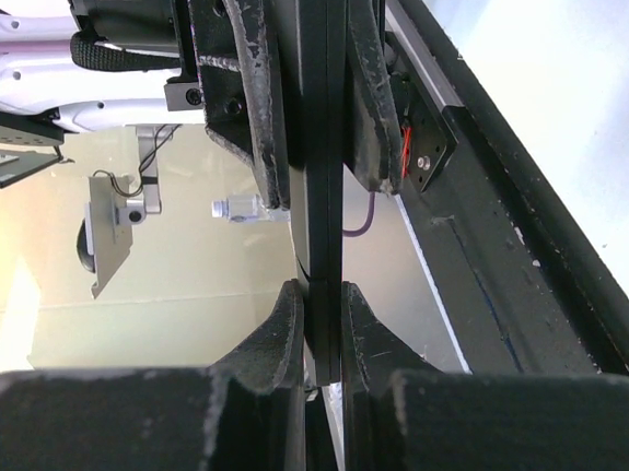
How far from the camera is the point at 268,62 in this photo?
87 millimetres

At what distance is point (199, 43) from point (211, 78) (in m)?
0.01

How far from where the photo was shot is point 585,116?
0.25 meters

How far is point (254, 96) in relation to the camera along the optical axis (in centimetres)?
8.6

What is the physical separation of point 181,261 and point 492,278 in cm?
149.0

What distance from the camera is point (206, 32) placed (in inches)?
5.23

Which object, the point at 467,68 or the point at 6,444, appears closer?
the point at 6,444

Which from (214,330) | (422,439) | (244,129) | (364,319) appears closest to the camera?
(422,439)

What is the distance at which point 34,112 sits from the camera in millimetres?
361

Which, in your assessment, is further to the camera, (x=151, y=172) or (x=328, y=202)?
(x=151, y=172)

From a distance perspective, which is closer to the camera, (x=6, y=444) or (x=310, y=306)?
(x=6, y=444)

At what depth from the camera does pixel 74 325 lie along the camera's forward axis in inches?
63.35

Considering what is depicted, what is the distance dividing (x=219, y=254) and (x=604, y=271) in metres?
1.56

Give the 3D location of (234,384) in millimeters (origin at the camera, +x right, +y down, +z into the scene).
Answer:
(-6, 12, 34)

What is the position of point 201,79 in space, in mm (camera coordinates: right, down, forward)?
(-36, -50, 139)

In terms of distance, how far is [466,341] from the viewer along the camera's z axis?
36.8 centimetres

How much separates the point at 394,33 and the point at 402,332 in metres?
0.34

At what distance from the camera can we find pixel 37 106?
13.94 inches

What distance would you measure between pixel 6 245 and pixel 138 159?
3.504 feet

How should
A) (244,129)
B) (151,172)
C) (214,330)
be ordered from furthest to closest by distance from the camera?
(214,330) → (151,172) → (244,129)

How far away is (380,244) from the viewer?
551 mm

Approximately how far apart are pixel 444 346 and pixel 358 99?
37.1cm

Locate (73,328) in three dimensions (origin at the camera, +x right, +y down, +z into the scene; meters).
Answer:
(-0.893, 0.346, 1.608)
